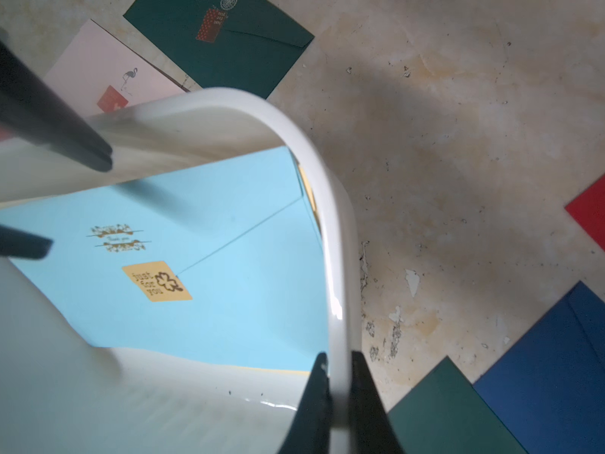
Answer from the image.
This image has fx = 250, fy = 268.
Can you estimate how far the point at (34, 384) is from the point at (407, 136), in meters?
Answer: Approximately 0.308m
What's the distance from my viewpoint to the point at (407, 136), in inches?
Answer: Approximately 8.5in
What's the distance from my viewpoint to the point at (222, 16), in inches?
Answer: Approximately 11.5in
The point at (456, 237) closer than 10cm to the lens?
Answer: No
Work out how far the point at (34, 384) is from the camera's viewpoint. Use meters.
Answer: Approximately 0.179m
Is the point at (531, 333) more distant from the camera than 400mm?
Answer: No
